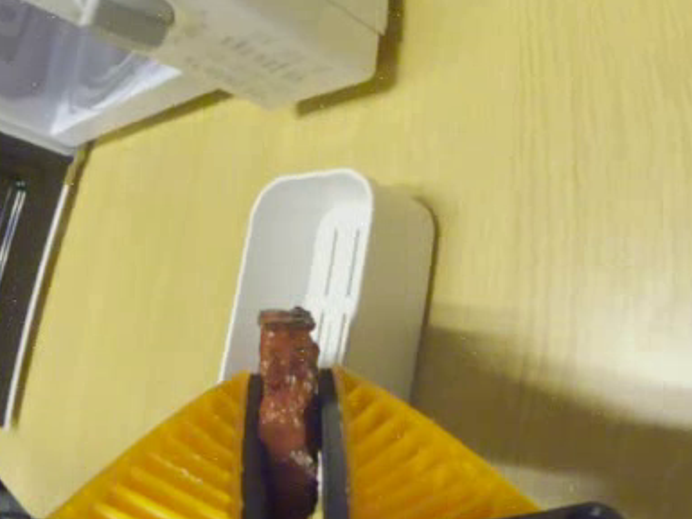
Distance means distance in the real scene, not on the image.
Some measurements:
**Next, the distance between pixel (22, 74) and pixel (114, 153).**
132 millimeters

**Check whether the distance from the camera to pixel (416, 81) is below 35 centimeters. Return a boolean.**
true

